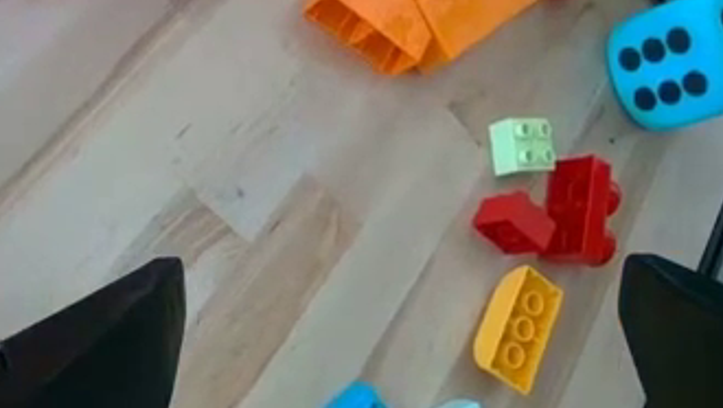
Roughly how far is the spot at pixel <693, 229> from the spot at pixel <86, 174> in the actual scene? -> Close to 420 millimeters.
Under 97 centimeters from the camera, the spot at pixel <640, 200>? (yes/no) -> yes
